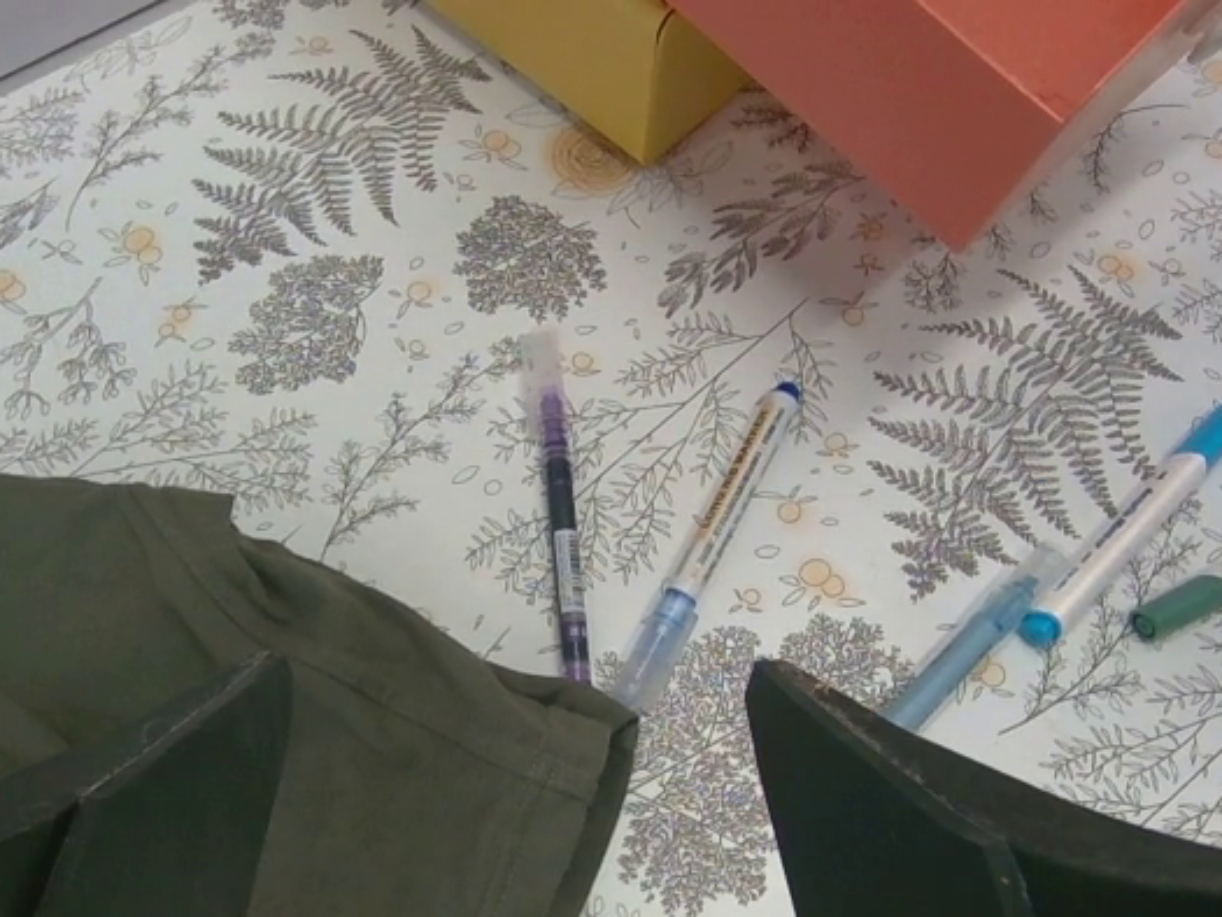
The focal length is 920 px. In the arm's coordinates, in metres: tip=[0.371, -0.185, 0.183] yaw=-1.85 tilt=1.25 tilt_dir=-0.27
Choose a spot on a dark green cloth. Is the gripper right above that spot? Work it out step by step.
Dark green cloth: at (455, 785)
Going straight down, the gripper lands at: (530, 783)
Error right in the picture: about -0.022 m
Error up in the picture: about 0.000 m
Picture right, in the arm's axes = (cos(yaw), sin(yaw)) = (cos(-1.85), sin(-1.85)) = (-0.276, -0.961)
Picture up, in the arm's axes = (-sin(yaw), cos(yaw)) = (0.961, -0.276)
Move = error right * picture right + error up * picture up = -0.022 * (-0.276, -0.961) + 0.000 * (0.961, -0.276) = (0.006, 0.021) m
Goal = tip + move = (0.371, -0.185) + (0.006, 0.021) = (0.377, -0.164) m
Distance to move = sqrt(0.006^2 + 0.021^2) = 0.022 m
Lined up (within 0.02 m)? 0.022 >= 0.02, so no
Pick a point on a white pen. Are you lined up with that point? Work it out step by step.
White pen: at (1183, 471)
Going straight down, the gripper lands at: (530, 783)
Error right in the picture: about 0.228 m
Error up in the picture: about 0.111 m
Picture right, in the arm's axes = (cos(yaw), sin(yaw)) = (cos(-1.85), sin(-1.85)) = (-0.276, -0.961)
Picture up, in the arm's axes = (-sin(yaw), cos(yaw)) = (0.961, -0.276)
Move = error right * picture right + error up * picture up = 0.228 * (-0.276, -0.961) + 0.111 * (0.961, -0.276) = (0.044, -0.250) m
Goal = tip + move = (0.371, -0.185) + (0.044, -0.250) = (0.415, -0.435) m
Distance to move = sqrt(0.044^2 + (-0.250)^2) = 0.254 m
Lined up (within 0.02 m)? 0.254 >= 0.02, so no
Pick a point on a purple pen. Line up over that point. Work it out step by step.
Purple pen: at (541, 354)
Going straight down, the gripper lands at: (530, 783)
Error right in the picture: about 0.002 m
Error up in the picture: about 0.162 m
Picture right, in the arm's axes = (cos(yaw), sin(yaw)) = (cos(-1.85), sin(-1.85)) = (-0.276, -0.961)
Picture up, in the arm's axes = (-sin(yaw), cos(yaw)) = (0.961, -0.276)
Move = error right * picture right + error up * picture up = 0.002 * (-0.276, -0.961) + 0.162 * (0.961, -0.276) = (0.155, -0.047) m
Goal = tip + move = (0.371, -0.185) + (0.155, -0.047) = (0.526, -0.232) m
Distance to move = sqrt(0.155^2 + (-0.047)^2) = 0.162 m
Lined up already (within 0.02 m)? 0.162 >= 0.02, so no
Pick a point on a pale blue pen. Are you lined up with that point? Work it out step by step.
Pale blue pen: at (1006, 603)
Going straight down, the gripper lands at: (530, 783)
Error right in the picture: about 0.158 m
Error up in the picture: about 0.063 m
Picture right, in the arm's axes = (cos(yaw), sin(yaw)) = (cos(-1.85), sin(-1.85)) = (-0.276, -0.961)
Picture up, in the arm's axes = (-sin(yaw), cos(yaw)) = (0.961, -0.276)
Move = error right * picture right + error up * picture up = 0.158 * (-0.276, -0.961) + 0.063 * (0.961, -0.276) = (0.017, -0.169) m
Goal = tip + move = (0.371, -0.185) + (0.017, -0.169) = (0.388, -0.354) m
Distance to move = sqrt(0.017^2 + (-0.169)^2) = 0.170 m
Lined up (within 0.02 m)? 0.170 >= 0.02, so no
